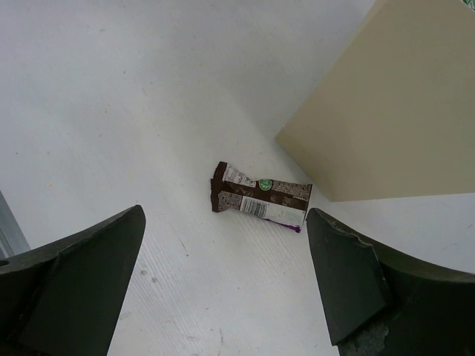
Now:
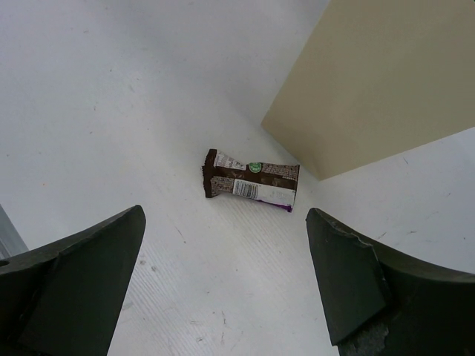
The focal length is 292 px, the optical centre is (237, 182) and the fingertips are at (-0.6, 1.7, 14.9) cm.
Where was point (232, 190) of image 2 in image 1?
[239, 207]
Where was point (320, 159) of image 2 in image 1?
[334, 182]
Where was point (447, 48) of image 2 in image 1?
out of view
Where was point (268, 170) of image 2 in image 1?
[278, 189]
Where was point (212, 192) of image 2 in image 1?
[219, 207]
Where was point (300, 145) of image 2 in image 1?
[314, 165]
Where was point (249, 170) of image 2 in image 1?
[259, 187]
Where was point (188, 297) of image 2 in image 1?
[187, 311]
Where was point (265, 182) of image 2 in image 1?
[274, 201]
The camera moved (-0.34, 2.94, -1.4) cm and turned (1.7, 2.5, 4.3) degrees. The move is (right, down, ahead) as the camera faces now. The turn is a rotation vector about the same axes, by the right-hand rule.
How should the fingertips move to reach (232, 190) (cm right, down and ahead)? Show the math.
Match in image 1: (239, 207)
Lens distortion: small
Corrected for the turn = (239, 207) rotated by (-1.7, -2.5, -4.3) degrees = (228, 216)
Disparity in y = 216 - 190 = 26 px
Pixels from centre = 216 - 182 = 34 px
Depth = (focal length × move down - pixels from centre × move ahead) / disparity = (292 × 2.94 - 34 × (-1.4)) / 26 = (858.48 - (-47.6)) / 26 = 906.08 / 26 = 34.8 cm
Right of the camera = (x - centre x) × depth / focal length = (232 - 237) × 34.8 / 292 = -0.6 cm
Down from the camera = (y - centre y) × depth / focal length = (190 - 182) × 34.8 / 292 = 1.0 cm
Offset = (right, down, depth) - fingertips = (-0.6, 1.0, 34.8) - (-0.6, 1.7, 14.9) = (0.0, -0.7, 19.9) cm
Between the fingers? no
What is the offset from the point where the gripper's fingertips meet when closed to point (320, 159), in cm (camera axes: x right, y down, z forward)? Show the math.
Match in image 1: (334, 182)
Lens distortion: small
Corrected for the turn = (334, 182) rotated by (-1.7, -2.5, -4.3) degrees = (320, 184)
Disparity in y = 184 - 159 = 25 px
Pixels from centre = 184 - 182 = 2 px
Depth = (focal length × move down - pixels from centre × move ahead) / disparity = (292 × 2.94 - 2 × (-1.4)) / 25 = (858.48 - (-2.8)) / 25 = 861.28 / 25 = 34.5 cm
Right of the camera = (x - centre x) × depth / focal length = (320 - 237) × 34.5 / 292 = 9.8 cm
Down from the camera = (y - centre y) × depth / focal length = (159 - 182) × 34.5 / 292 = -2.7 cm
Offset = (right, down, depth) - fingertips = (9.8, -2.7, 34.5) - (-0.6, 1.7, 14.9) = (10.4, -4.4, 19.6) cm
Between the fingers? no
